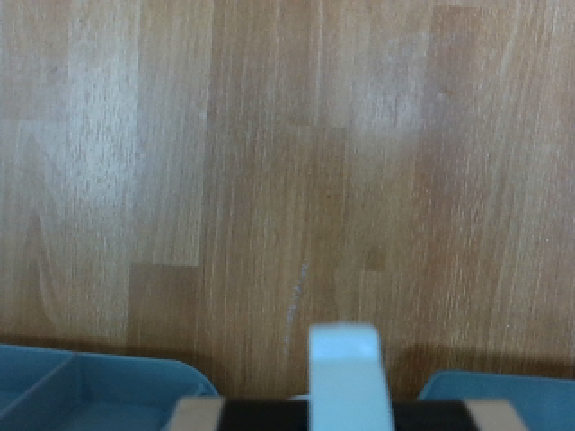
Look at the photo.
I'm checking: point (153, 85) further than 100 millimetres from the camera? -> Yes.
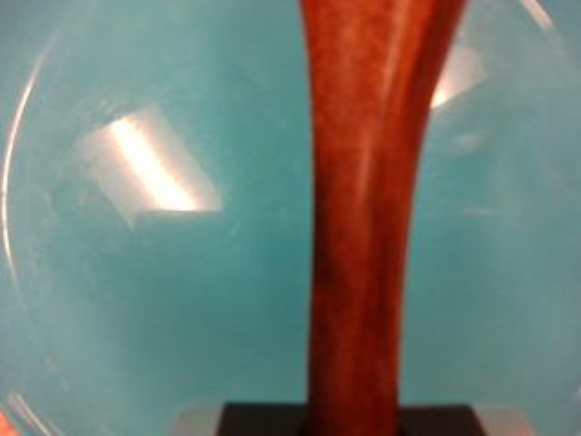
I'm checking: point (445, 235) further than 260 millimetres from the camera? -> No.
